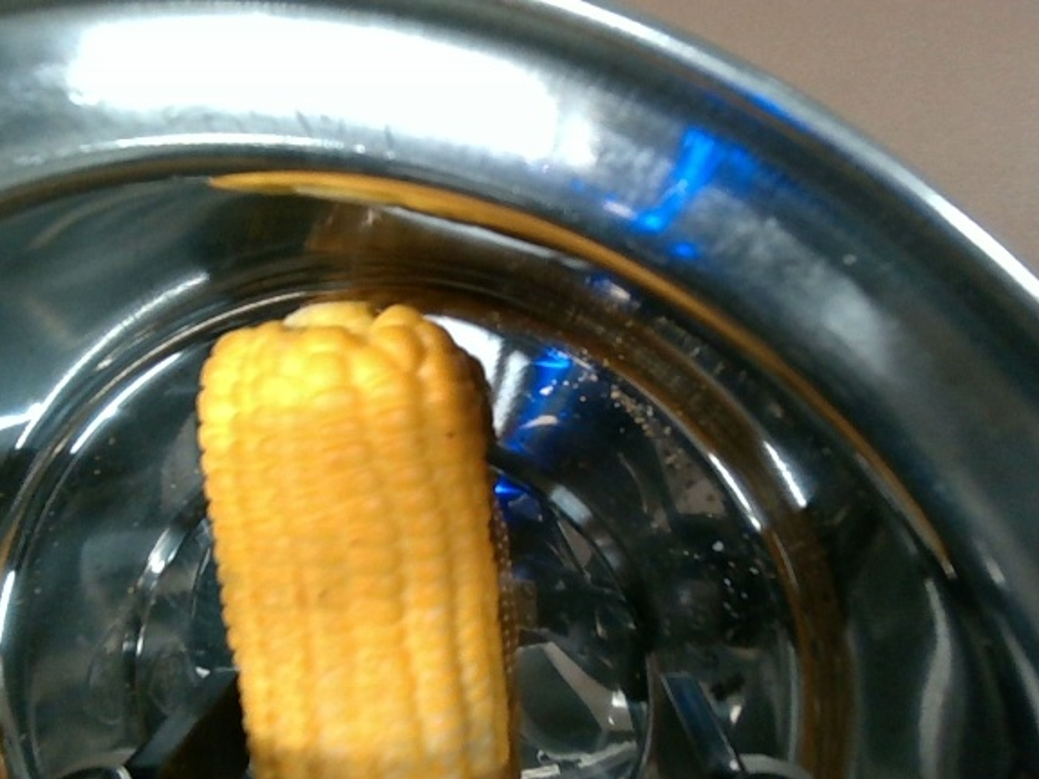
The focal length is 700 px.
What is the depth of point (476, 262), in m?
0.15
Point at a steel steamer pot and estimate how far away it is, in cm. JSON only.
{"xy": [785, 459], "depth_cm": 15.1}
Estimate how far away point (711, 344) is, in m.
0.10
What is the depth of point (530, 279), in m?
0.15
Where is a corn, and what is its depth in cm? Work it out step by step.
Location: (344, 416)
Opposite edges: (225, 607), (498, 573)
Apparent span = √((498 − 225)² + (607 − 573)²) = 275 px
Actual span ≈ 5.0 cm
Distance from the camera = focal length × actual span / apparent span = 700 × 5.0 / 275 = 12.7 cm
